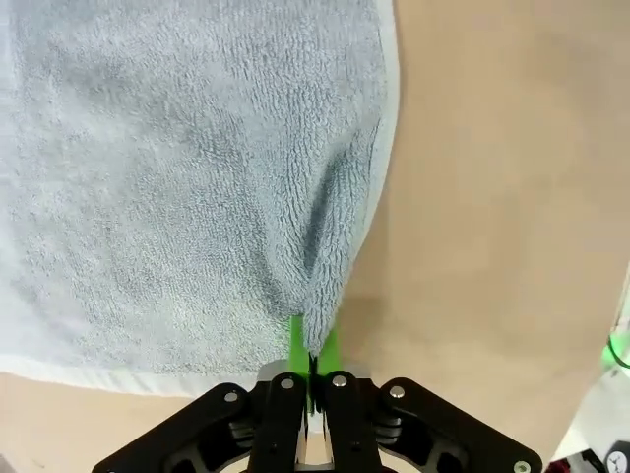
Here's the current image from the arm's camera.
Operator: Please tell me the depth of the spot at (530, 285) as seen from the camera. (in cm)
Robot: 15.0 centimetres.
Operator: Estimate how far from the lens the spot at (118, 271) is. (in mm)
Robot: 149 millimetres.
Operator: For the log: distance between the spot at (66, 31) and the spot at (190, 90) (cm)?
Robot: 7.8 centimetres.
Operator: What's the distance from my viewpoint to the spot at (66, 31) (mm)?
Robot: 117 millimetres.
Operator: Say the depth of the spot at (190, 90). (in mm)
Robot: 127 millimetres.
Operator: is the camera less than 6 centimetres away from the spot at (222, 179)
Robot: No.
